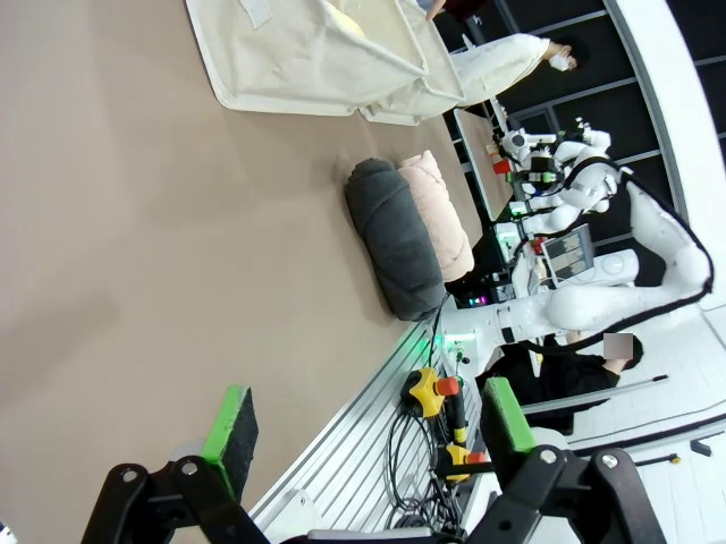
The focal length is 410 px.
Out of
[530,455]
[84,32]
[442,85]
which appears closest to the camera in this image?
[530,455]

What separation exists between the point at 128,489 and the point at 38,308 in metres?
0.164

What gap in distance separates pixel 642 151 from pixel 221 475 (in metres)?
4.686

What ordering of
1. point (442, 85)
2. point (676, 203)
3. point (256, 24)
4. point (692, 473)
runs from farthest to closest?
1. point (676, 203)
2. point (692, 473)
3. point (442, 85)
4. point (256, 24)

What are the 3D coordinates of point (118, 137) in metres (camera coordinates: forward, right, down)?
(0.247, -0.174, -0.101)

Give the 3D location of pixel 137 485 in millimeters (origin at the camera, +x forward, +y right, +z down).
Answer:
(81, -55, 50)

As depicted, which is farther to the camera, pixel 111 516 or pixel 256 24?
pixel 256 24

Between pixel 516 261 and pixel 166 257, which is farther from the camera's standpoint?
pixel 516 261

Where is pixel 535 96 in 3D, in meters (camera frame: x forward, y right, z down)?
(3.741, 1.805, -1.890)

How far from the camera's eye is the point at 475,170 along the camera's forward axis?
1898mm

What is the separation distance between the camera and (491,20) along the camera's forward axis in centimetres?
353.7

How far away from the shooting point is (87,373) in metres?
0.198

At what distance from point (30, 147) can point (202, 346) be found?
183mm

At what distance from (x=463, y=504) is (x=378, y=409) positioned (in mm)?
424

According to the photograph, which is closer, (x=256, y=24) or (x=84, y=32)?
(x=84, y=32)

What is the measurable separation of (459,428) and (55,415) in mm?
901

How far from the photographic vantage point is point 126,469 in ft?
0.280

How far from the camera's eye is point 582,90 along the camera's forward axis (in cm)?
350.6

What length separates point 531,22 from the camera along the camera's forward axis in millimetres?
3396

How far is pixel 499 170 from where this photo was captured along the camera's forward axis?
7.660 feet

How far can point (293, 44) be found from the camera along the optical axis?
30.9cm

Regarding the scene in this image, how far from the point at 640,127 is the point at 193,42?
177.24 inches

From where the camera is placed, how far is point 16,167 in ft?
0.578
